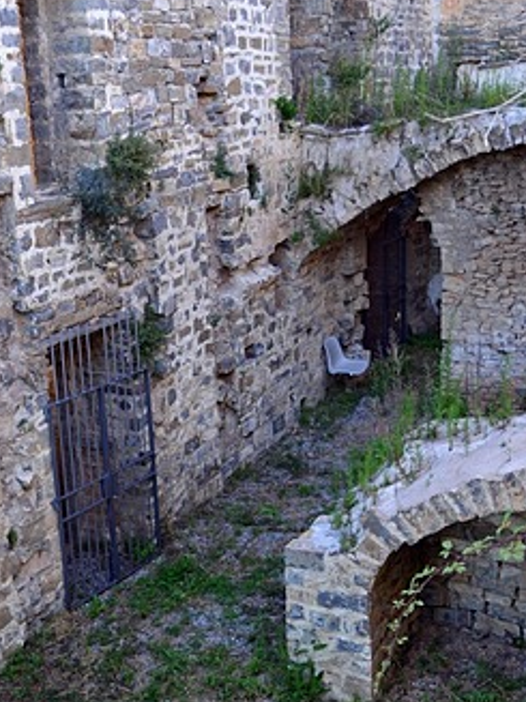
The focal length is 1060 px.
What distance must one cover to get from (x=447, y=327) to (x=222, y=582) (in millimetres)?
4096

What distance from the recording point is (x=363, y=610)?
221 inches

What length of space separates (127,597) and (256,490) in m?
1.97

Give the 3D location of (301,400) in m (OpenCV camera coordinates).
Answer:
(0.38, 0.48, 10.35)

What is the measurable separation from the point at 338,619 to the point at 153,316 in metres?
2.85

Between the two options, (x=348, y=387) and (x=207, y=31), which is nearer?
(x=207, y=31)

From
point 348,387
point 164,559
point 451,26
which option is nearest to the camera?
point 164,559

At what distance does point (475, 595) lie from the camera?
21.3 feet

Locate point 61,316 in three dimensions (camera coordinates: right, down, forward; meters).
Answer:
(-1.29, -0.22, 6.72)

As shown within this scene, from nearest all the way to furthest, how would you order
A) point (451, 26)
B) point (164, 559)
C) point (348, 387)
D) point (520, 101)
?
point (164, 559)
point (520, 101)
point (348, 387)
point (451, 26)

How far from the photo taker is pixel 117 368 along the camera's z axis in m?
7.47

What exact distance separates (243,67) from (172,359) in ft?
8.67

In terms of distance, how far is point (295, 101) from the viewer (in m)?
9.84

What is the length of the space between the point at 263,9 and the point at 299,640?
18.2 feet

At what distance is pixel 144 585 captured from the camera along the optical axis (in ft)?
23.6

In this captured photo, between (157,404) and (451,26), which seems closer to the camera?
(157,404)

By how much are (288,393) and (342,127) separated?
8.37ft

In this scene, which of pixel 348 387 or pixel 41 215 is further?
pixel 348 387

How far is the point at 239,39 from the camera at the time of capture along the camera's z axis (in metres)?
8.70

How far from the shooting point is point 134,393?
24.9 feet

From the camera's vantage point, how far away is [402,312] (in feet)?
43.2

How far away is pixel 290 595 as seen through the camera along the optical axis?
5.85 m

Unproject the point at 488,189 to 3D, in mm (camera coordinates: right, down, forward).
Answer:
(2049, -1465, 9541)
